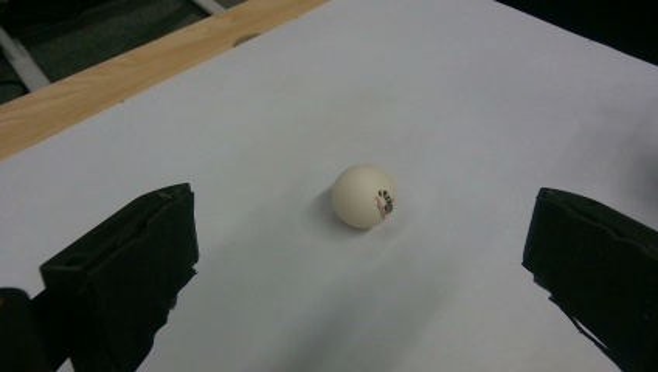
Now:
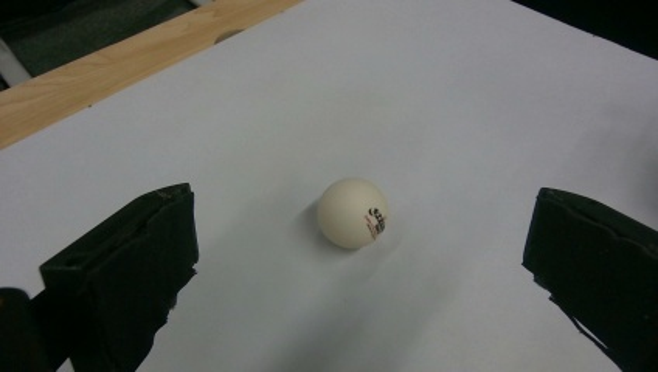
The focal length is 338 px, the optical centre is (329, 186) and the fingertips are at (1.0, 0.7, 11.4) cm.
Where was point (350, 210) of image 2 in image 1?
[362, 191]
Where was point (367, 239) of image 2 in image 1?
[377, 219]
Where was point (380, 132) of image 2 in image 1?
[388, 128]
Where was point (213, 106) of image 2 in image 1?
[232, 103]
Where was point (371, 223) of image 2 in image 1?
[381, 204]
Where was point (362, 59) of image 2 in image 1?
[370, 61]
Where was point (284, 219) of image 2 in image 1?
[296, 207]
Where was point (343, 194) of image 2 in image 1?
[355, 177]
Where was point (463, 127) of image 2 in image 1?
[465, 126]
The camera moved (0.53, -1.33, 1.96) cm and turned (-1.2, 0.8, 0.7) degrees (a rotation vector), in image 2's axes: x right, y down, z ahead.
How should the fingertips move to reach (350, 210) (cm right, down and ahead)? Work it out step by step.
In image 1: (362, 191)
Lens distortion: small
Without the rotation = (362, 191) rotated by (1.2, -0.8, -0.7) degrees = (357, 184)
Parallax in y = 184 − 210 = -26 px
Pixels from centre = 184 − 186 = -2 px
Depth = (focal length × move down − pixels from centre × move ahead) ÷ parallax = (338 × (-1.33) − (-2) × 1.96) ÷ (-26) = (-449.54 − (-3.92)) ÷ (-26) = -445.62 ÷ (-26) = 17.1 cm
Right of the camera = (x − centre x) × depth ÷ focal length = (350 − 329) × 17.1 ÷ 338 = 1.1 cm
Down from the camera = (y − centre y) × depth ÷ focal length = (210 − 186) × 17.1 ÷ 338 = 1.2 cm
From the fingertips = (right, down, depth) − fingertips = (1.1, 1.2, 17.1) − (1.0, 0.7, 11.4) = (0.1, 0.5, 5.7) cm
Between the fingers? no
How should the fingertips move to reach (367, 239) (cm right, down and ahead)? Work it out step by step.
In image 1: (377, 219)
Lens distortion: small
Without the rotation = (377, 219) rotated by (1.2, -0.8, -0.7) degrees = (372, 211)
Parallax in y = 211 − 239 = -28 px
Pixels from centre = 211 − 186 = 25 px
Depth = (focal length × move down − pixels from centre × move ahead) ÷ parallax = (338 × (-1.33) − 25 × 1.96) ÷ (-28) = (-449.54 − 49) ÷ (-28) = -498.54 ÷ (-28) = 17.8 cm
Right of the camera = (x − centre x) × depth ÷ focal length = (367 − 329) × 17.8 ÷ 338 = 2.0 cm
Down from the camera = (y − centre y) × depth ÷ focal length = (239 − 186) × 17.8 ÷ 338 = 2.8 cm
From the fingertips = (right, down, depth) − fingertips = (2.0, 2.8, 17.8) − (1.0, 0.7, 11.4) = (1.0, 2.1, 6.4) cm
Between the fingers? no
